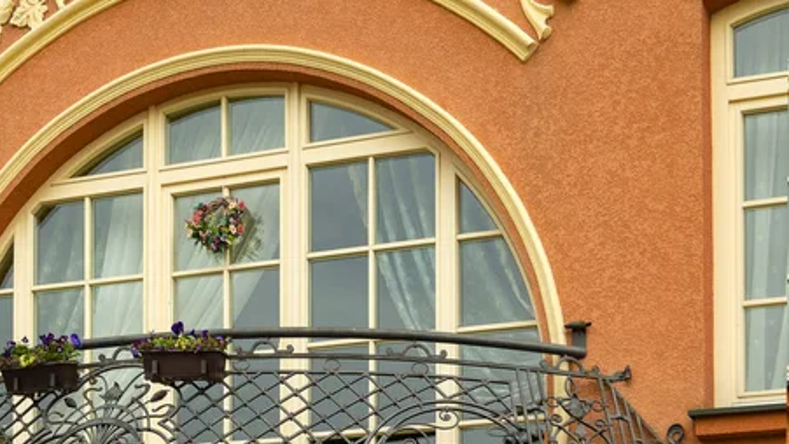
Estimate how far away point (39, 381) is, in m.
11.344
